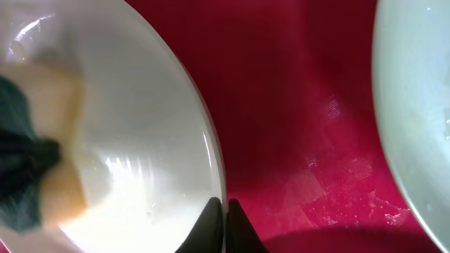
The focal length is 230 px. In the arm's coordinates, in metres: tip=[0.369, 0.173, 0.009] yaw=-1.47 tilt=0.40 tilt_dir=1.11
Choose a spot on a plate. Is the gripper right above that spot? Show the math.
Plate: at (148, 131)
Going straight down, the gripper lands at: (233, 192)
Offset right in the picture ≈ -0.042 m
Offset up in the picture ≈ 0.027 m
Picture right, in the arm's axes = (cos(yaw), sin(yaw)) = (cos(-1.47), sin(-1.47)) = (0.101, -0.995)
Picture up, in the arm's axes = (-sin(yaw), cos(yaw)) = (0.995, 0.101)
Move = offset right × picture right + offset up × picture up = -0.042 × (0.101, -0.995) + 0.027 × (0.995, 0.101) = (0.023, 0.045) m
Target = tip + move = (0.369, 0.173) + (0.023, 0.045) = (0.392, 0.218) m
Length of the move = √(0.023² + 0.045²) = 0.051 m
Lined up (within 0.02 m)? 0.051 ≥ 0.02, so no
